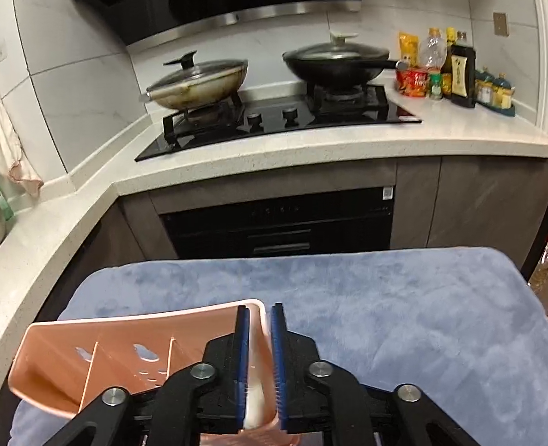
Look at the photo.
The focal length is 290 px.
Compared with the surface at (x=323, y=355), is the surface at (x=214, y=87) closer to the camera? -> nope
Which one's nearer, the surface at (x=174, y=241) or the surface at (x=263, y=92)? -> the surface at (x=174, y=241)
Tell me how much more distant the surface at (x=330, y=60) is than the surface at (x=109, y=372). -> approximately 50 cm
How far is the surface at (x=440, y=391) from me, looking through this camera? -> approximately 19 cm
Q: distance between the surface at (x=174, y=241) and the surface at (x=263, y=92)? -> approximately 67 cm
Judging from the image, how far is the surface at (x=109, y=372) from the surface at (x=214, y=87)? -> approximately 74 cm
